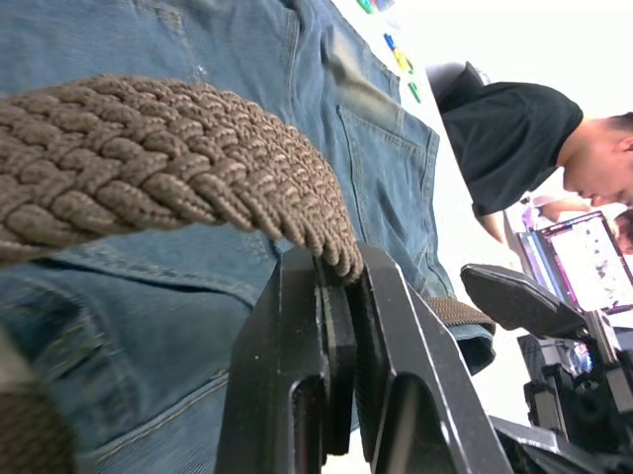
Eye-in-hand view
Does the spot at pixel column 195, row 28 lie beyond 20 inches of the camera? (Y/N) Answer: N
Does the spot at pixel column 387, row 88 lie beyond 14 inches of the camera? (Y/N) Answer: Y
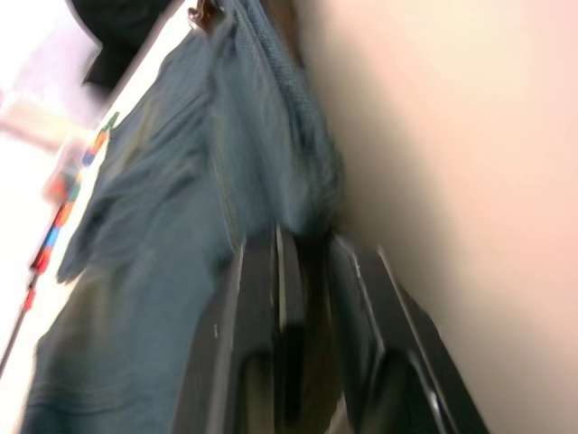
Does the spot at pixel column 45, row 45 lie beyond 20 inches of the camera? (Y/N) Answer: Y
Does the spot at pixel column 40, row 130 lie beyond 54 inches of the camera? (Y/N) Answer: N
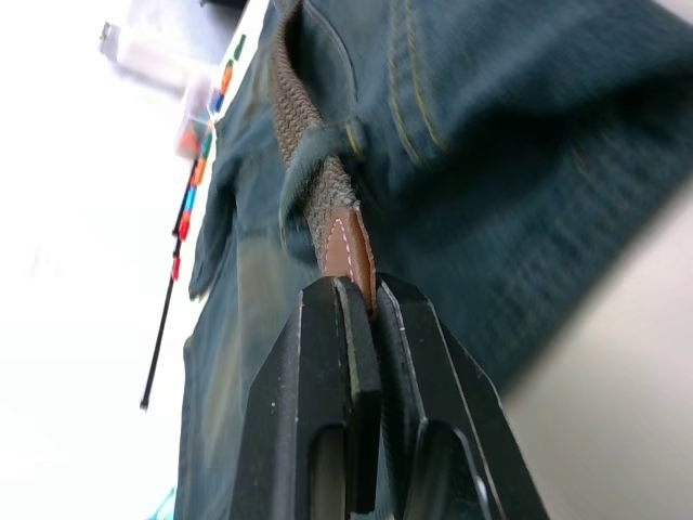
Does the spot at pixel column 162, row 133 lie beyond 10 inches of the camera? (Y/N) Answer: Y
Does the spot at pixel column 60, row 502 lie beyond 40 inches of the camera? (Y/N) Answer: N
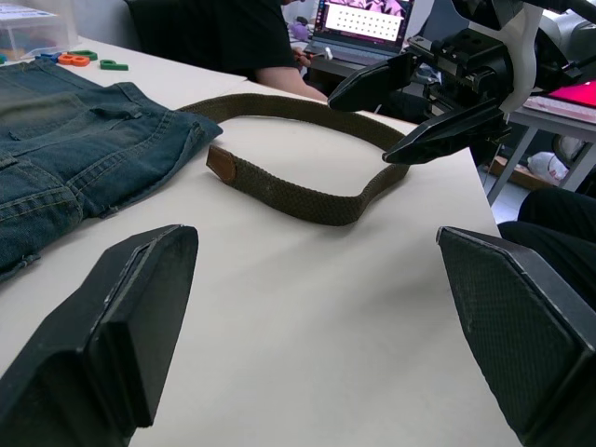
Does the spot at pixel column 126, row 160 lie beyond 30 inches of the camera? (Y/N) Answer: N
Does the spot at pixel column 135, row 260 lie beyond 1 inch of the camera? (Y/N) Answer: Y
